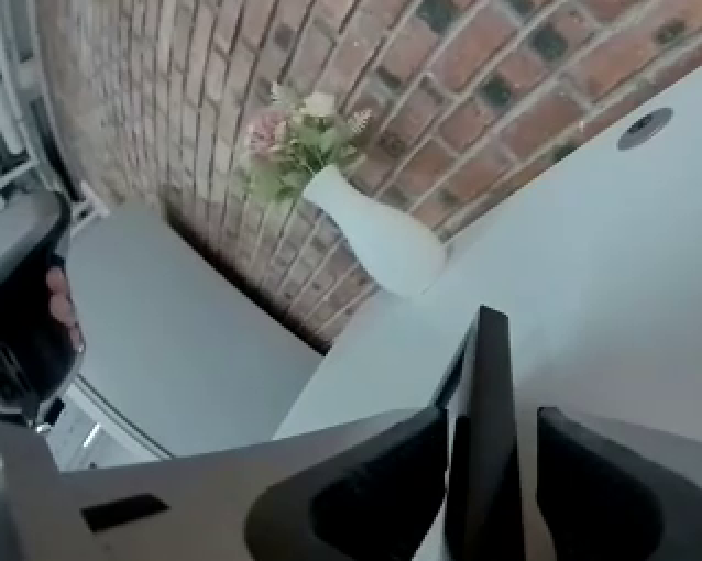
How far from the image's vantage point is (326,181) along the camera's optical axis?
0.432 m

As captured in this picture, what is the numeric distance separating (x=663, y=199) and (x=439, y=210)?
392 millimetres

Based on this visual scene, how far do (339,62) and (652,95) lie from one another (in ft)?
1.352

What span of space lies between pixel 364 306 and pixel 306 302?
33.8 centimetres

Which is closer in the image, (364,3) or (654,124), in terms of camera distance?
(654,124)

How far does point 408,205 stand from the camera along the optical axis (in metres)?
0.552

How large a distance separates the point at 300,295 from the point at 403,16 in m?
0.871

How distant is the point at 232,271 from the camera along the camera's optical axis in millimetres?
1306

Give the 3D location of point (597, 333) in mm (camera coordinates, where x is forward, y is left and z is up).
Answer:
(136, -121, -31)

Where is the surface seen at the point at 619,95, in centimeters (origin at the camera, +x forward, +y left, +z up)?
(23.7, -26.9, 19.9)

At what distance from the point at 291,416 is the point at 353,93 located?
23.47 inches

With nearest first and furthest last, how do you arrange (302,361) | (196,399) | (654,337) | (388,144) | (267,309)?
(654,337) < (388,144) < (196,399) < (302,361) < (267,309)

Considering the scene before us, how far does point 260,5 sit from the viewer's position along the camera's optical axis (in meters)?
0.438

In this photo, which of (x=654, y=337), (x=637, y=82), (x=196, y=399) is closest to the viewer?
(x=654, y=337)

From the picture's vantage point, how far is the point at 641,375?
99mm

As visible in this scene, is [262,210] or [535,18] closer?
[535,18]

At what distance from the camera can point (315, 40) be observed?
42.8 cm

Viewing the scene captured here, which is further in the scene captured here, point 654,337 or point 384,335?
point 384,335

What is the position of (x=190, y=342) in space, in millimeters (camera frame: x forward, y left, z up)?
(1053, 490, -186)

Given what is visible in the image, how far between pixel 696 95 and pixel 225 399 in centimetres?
121.0

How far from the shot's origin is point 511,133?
1.151ft

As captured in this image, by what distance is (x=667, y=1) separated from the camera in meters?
0.144

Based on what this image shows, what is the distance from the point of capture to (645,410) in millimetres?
89
